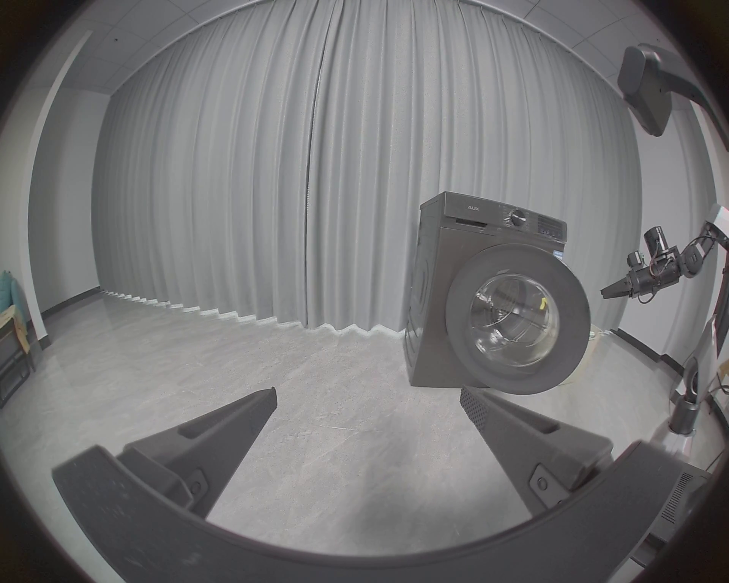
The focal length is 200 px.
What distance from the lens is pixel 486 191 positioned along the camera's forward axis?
3.431 ft

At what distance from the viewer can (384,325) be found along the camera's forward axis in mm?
1371

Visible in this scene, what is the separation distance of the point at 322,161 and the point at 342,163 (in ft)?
0.42

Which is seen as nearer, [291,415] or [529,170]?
[291,415]

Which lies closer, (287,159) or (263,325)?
(287,159)

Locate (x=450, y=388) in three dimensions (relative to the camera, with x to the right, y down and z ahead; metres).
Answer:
(0.421, 0.476, 0.855)

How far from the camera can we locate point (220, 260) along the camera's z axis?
4.098ft

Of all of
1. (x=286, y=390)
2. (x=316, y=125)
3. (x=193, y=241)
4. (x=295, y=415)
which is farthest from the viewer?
(x=193, y=241)

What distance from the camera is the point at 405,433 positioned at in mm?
634

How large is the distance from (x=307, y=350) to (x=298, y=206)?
85.5 cm

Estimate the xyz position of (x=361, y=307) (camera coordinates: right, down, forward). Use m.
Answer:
(-0.016, 0.108, 1.313)

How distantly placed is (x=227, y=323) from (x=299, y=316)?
0.58 meters

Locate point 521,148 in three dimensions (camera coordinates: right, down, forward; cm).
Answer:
(105.3, -95.5, 90.7)

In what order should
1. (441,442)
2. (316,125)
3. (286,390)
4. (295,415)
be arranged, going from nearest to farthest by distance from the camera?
(441,442) < (295,415) < (286,390) < (316,125)

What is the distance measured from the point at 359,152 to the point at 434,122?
49.6 centimetres

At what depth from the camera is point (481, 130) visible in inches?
35.46

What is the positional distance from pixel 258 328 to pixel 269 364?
42.7 centimetres

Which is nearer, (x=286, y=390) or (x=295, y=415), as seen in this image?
(x=295, y=415)

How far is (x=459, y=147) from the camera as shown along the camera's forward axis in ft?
3.19

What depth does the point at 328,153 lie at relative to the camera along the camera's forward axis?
101.5 centimetres

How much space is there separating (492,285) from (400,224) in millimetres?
646

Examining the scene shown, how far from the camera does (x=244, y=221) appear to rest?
1.16 meters

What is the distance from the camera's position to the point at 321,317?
1.36 m
